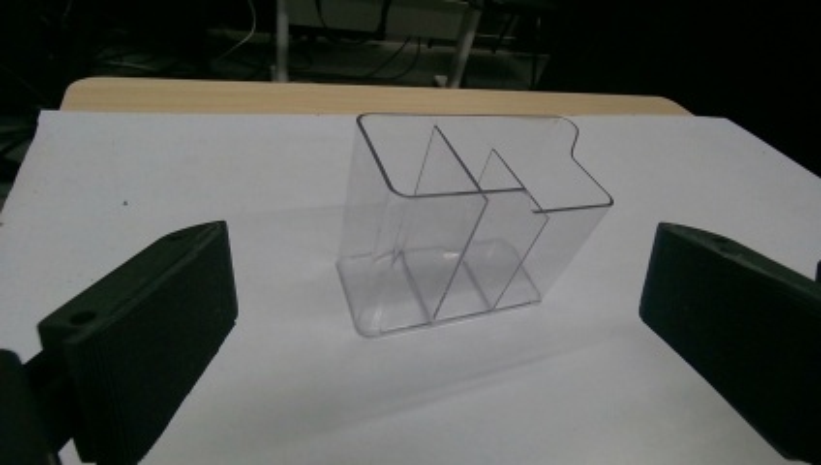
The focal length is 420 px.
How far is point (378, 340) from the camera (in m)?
0.231
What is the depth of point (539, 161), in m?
0.254
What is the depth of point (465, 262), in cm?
20.9
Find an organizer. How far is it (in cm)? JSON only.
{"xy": [477, 206], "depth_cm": 17.9}
